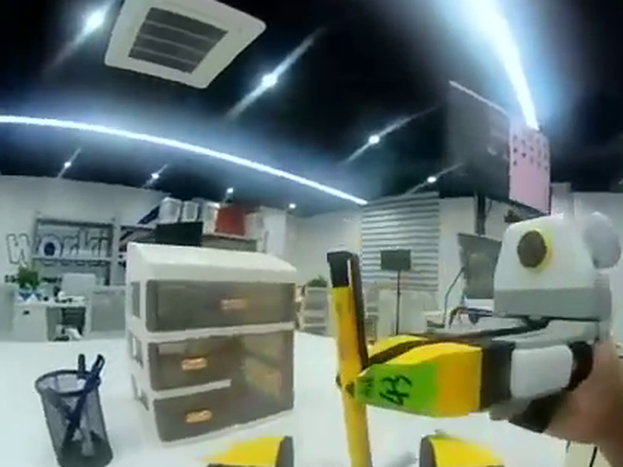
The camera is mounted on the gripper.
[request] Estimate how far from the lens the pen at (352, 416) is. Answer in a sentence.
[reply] The distance between the lens and the pen at (352, 416) is 96 millimeters.
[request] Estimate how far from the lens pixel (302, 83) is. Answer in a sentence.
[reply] The distance between the lens and pixel (302, 83) is 2746 millimeters.
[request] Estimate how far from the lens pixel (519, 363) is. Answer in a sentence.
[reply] The distance between the lens and pixel (519, 363) is 87 millimeters.
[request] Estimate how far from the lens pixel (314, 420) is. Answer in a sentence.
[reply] The distance between the lens and pixel (314, 420) is 401 millimeters.
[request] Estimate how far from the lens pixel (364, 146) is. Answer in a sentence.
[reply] The distance between the lens and pixel (364, 146) is 3909 millimeters.
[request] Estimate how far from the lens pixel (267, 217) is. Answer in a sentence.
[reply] The distance between the lens and pixel (267, 217) is 6207 millimeters.
